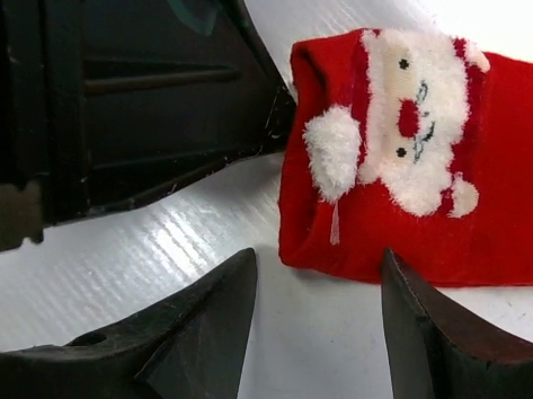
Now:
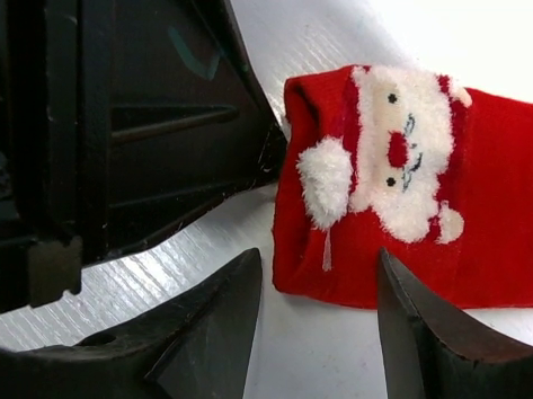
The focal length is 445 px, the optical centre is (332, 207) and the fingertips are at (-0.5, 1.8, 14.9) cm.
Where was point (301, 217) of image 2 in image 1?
[308, 189]
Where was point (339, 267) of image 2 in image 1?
[348, 241]
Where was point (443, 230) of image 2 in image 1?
[456, 203]
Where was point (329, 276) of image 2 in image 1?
[337, 250]
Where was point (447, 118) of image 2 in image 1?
[463, 85]
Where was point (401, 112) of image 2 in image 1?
[413, 78]
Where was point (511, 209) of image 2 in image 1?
[530, 181]
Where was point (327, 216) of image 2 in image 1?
[334, 189]
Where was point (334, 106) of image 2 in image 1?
[342, 72]
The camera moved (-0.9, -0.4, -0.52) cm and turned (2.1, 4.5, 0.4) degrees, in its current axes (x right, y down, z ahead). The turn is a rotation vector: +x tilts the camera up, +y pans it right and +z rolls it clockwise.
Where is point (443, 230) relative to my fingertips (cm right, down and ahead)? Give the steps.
Same point in image 1: (456, 203)
Lens distortion: small
Without the rotation = (456, 203) rotated by (-2.1, -4.5, -0.4) degrees = (419, 219)
Disparity in x = 419 − 443 = -24 px
Pixels from centre = 419 − 332 = 87 px
Depth = (focal length × move right − pixels from centre × move ahead) ÷ disparity = (445 × (-0.9) − 87 × (-0.52)) ÷ (-24) = (-400.5 − (-45.24)) ÷ (-24) = -355.26 ÷ (-24) = 14.8 cm
Right of the camera = (x − centre x) × depth ÷ focal length = (443 − 332) × 14.8 ÷ 445 = 3.7 cm
Down from the camera = (y − centre y) × depth ÷ focal length = (230 − 207) × 14.8 ÷ 445 = 0.8 cm
Offset = (right, down, depth) − fingertips = (3.7, 0.8, 14.8) − (-0.5, 1.8, 14.9) = (4.2, -1.0, -0.1) cm
Between the fingers? maybe
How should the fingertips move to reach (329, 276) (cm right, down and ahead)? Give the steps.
Same point in image 1: (337, 250)
Lens distortion: small
Without the rotation = (337, 250) rotated by (-2.1, -4.5, -0.4) degrees = (302, 267)
Disparity in x = 302 − 329 = -27 px
Pixels from centre = 302 − 332 = -30 px
Depth = (focal length × move right − pixels from centre × move ahead) ÷ disparity = (445 × (-0.9) − (-30) × (-0.52)) ÷ (-27) = (-400.5 − 15.6) ÷ (-27) = -416.1 ÷ (-27) = 15.4 cm
Right of the camera = (x − centre x) × depth ÷ focal length = (329 − 332) × 15.4 ÷ 445 = -0.1 cm
Down from the camera = (y − centre y) × depth ÷ focal length = (276 − 207) × 15.4 ÷ 445 = 2.4 cm
Offset = (right, down, depth) − fingertips = (-0.1, 2.4, 15.4) − (-0.5, 1.8, 14.9) = (0.4, 0.6, 0.5) cm
Between the fingers? yes
